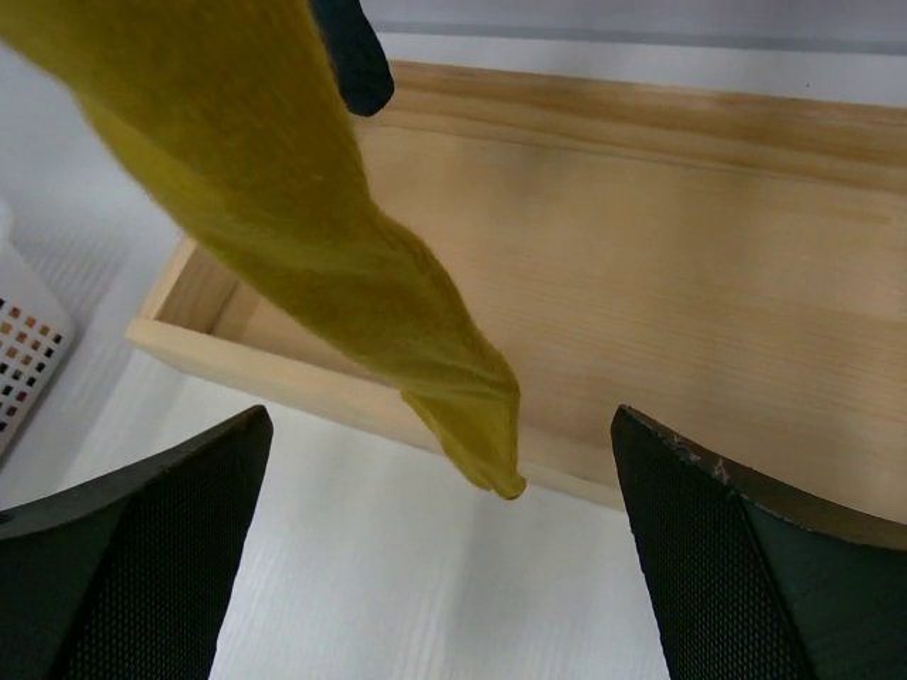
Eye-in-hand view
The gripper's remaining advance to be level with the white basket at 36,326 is 149 millimeters.
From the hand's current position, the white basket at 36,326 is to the left.
